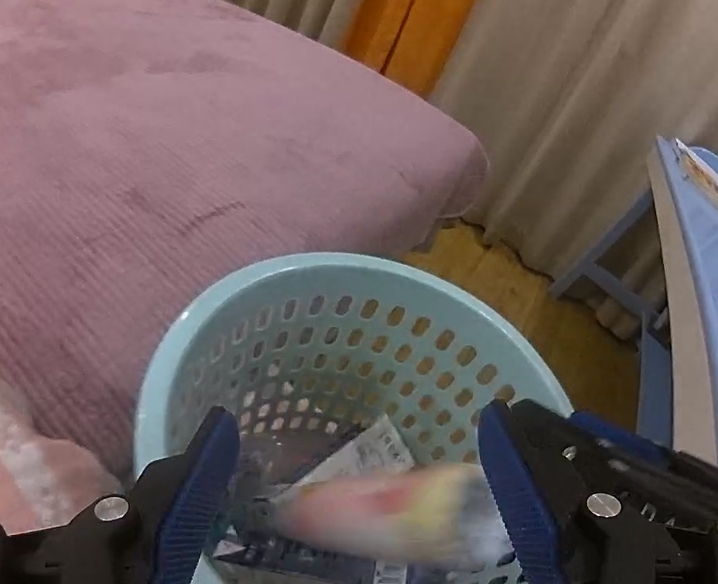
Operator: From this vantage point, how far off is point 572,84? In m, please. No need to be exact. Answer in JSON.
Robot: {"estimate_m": 1.3}
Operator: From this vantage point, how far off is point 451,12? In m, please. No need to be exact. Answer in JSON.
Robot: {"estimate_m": 1.4}
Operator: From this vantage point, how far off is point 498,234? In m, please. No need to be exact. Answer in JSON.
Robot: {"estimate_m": 1.7}
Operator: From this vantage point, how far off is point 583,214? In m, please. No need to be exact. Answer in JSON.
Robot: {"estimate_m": 1.5}
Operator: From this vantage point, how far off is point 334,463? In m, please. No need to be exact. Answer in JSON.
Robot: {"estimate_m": 0.3}
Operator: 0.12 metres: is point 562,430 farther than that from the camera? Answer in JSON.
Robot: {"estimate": true}
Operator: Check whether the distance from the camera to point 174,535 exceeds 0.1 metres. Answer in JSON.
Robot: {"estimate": false}
